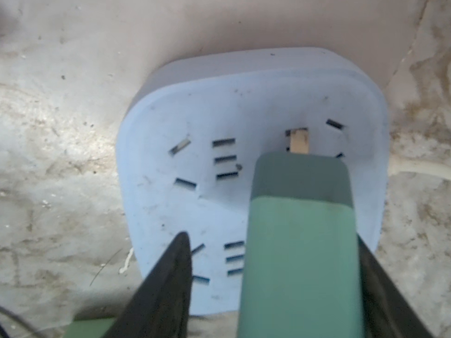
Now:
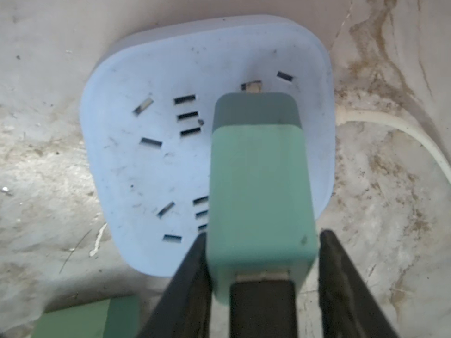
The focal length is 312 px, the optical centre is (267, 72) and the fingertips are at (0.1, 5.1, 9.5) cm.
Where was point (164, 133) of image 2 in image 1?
[200, 175]
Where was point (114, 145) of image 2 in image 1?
[148, 184]
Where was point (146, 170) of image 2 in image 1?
[178, 210]
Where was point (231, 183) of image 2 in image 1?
[268, 262]
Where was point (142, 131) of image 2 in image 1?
[177, 171]
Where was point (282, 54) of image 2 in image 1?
[334, 101]
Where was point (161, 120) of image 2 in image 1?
[197, 162]
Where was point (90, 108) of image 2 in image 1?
[126, 144]
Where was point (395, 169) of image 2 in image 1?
[447, 221]
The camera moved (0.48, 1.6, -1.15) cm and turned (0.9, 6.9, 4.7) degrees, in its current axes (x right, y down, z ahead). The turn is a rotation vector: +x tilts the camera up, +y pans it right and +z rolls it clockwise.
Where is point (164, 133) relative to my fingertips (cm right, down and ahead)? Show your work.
In image 1: (200, 175)
Lens distortion: small
Without the rotation = (200, 175) rotated by (-0.9, -6.9, -4.7) degrees = (168, 191)
Disparity in y = 191 - 133 = 58 px
Pixels from centre = 191 - 72 = 119 px
Depth = (focal length * move down - pixels from centre * move ahead) / disparity = (312 * 1.6 - 119 * (-1.15)) / 58 = (499.2 - (-136.85)) / 58 = 636.05 / 58 = 11.0 cm
Right of the camera: about -3.6 cm
Down from the camera: about 2.0 cm
From the fingertips = (right, down, depth) - fingertips = (-3.6, 2.0, 11.0) - (0.1, 5.1, 9.5) = (-3.7, -3.1, 1.5) cm
Between the fingers? no
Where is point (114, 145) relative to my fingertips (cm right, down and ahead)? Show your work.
In image 1: (148, 184)
Lens distortion: small
Without the rotation = (148, 184) rotated by (-0.9, -6.9, -4.7) degrees = (112, 207)
Disparity in y = 207 - 145 = 62 px
Pixels from centre = 207 - 72 = 135 px
Depth = (focal length * move down - pixels from centre * move ahead) / disparity = (312 * 1.6 - 135 * (-1.15)) / 62 = (499.2 - (-155.25)) / 62 = 654.45 / 62 = 10.6 cm
Right of the camera: about -5.2 cm
Down from the camera: about 2.3 cm
From the fingertips = (right, down, depth) - fingertips = (-5.2, 2.3, 10.6) - (0.1, 5.1, 9.5) = (-5.3, -2.8, 1.1) cm
Between the fingers? no
